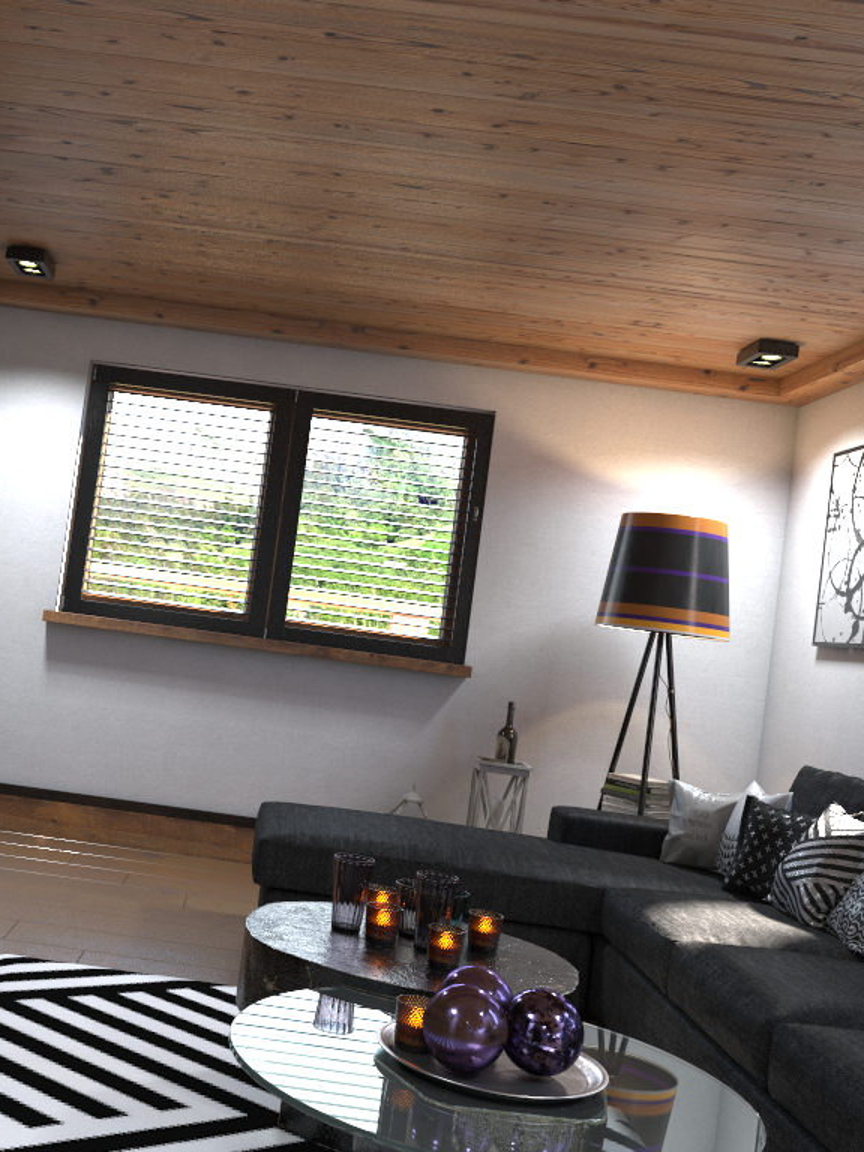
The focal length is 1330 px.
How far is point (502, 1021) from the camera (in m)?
2.23
